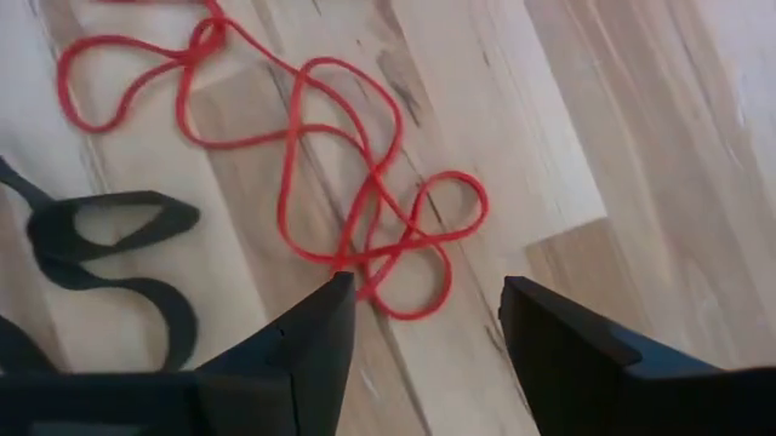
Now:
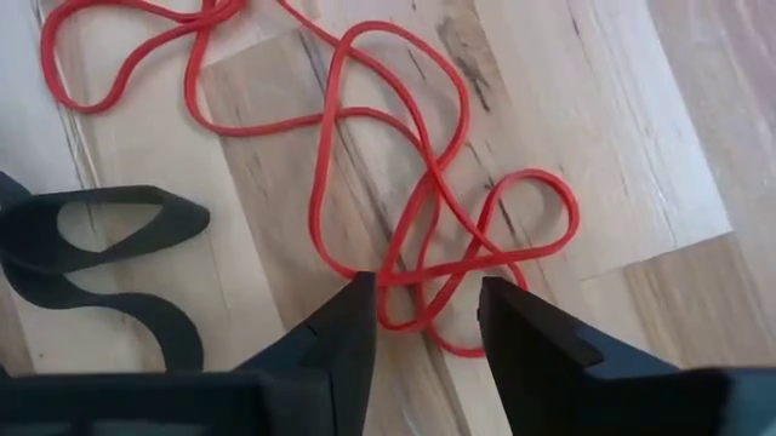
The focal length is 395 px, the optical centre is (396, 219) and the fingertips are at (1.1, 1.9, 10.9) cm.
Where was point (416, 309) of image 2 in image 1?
[363, 283]
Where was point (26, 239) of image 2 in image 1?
[50, 235]
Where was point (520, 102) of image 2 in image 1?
[443, 118]
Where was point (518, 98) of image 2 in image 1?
[441, 116]
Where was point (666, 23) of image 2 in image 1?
[554, 55]
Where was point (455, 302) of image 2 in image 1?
[393, 275]
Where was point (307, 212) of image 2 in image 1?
[276, 210]
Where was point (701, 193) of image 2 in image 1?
[583, 186]
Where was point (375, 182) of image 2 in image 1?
[330, 183]
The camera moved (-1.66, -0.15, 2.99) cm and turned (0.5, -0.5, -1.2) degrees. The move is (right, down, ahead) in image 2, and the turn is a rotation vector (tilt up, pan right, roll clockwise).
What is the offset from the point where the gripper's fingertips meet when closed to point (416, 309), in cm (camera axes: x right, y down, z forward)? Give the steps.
In image 1: (363, 283)
Lens distortion: small
Without the rotation = (363, 283) rotated by (-0.5, 0.5, 1.2) degrees = (365, 286)
Shift in x = 365 − 416 = -51 px
Pixels from centre = 365 − 396 = -31 px
Depth = (focal length × move right − pixels from centre × move ahead) ÷ shift = (395 × (-1.66) − (-31) × 2.99) ÷ (-51) = (-655.7 − (-92.69)) ÷ (-51) = -563.01 ÷ (-51) = 11.0 cm
Right of the camera = (x − centre x) × depth ÷ focal length = (416 − 396) × 11.0 ÷ 395 = 0.6 cm
Down from the camera = (y − centre y) × depth ÷ focal length = (309 − 219) × 11.0 ÷ 395 = 2.5 cm
From the fingertips = (right, down, depth) − fingertips = (0.6, 2.5, 11.0) − (1.1, 1.9, 10.9) = (-0.5, 0.6, 0.1) cm
Between the fingers? yes
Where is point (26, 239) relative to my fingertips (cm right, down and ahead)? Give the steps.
In image 1: (50, 235)
Lens distortion: small
Without the rotation = (50, 235) rotated by (-0.5, 0.5, 1.2) degrees = (56, 231)
Shift in x = 56 − 26 = 30 px
Pixels from centre = 56 − 396 = -340 px
Depth = (focal length × move right − pixels from centre × move ahead) ÷ shift = (395 × (-1.66) − (-340) × 2.99) ÷ 30 = (-655.7 − (-1016.6)) ÷ 30 = 360.9 ÷ 30 = 12.0 cm
Right of the camera ≈ -11.4 cm
Down from the camera ≈ 0.6 cm
From the fingertips = (right, down, depth) − fingertips = (-11.4, 0.6, 12.0) − (1.1, 1.9, 10.9) = (-12.5, -1.3, 1.1) cm
Between the fingers? no
